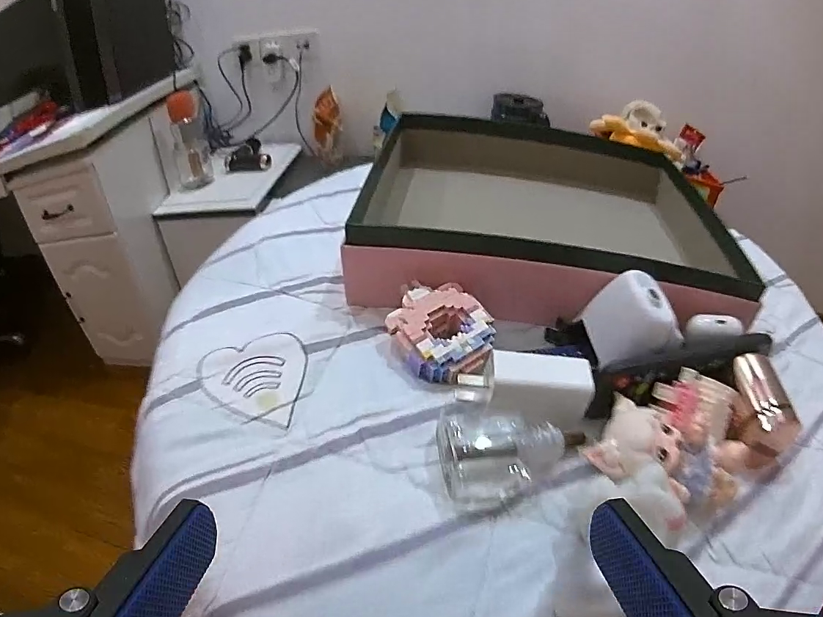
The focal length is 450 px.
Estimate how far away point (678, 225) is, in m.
0.35
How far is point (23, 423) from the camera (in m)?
1.06
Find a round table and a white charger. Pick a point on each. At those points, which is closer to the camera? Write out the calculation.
Round table: pixel (381, 595), depth: about 17.0 cm
White charger: pixel (543, 378), depth: about 20.6 cm
Compare the depths: 17.0 < 20.6
Closer: round table
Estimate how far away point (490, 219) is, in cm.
35.9
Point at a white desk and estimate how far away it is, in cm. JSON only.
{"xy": [66, 184], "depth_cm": 73.5}
